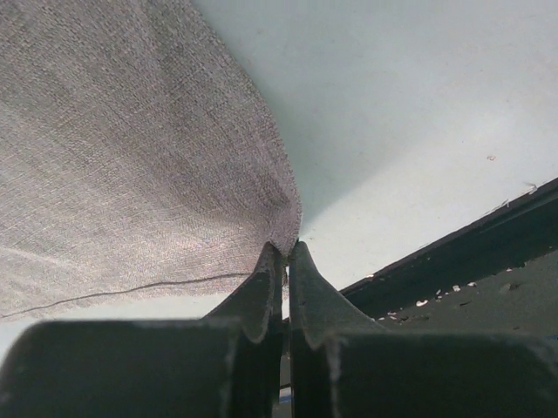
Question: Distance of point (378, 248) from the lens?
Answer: 15.4 cm

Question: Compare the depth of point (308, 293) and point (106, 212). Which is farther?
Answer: point (106, 212)

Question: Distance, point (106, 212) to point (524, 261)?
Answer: 17.2 cm

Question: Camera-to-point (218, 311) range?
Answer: 8.6 cm

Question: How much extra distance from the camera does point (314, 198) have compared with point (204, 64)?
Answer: 3.4 cm

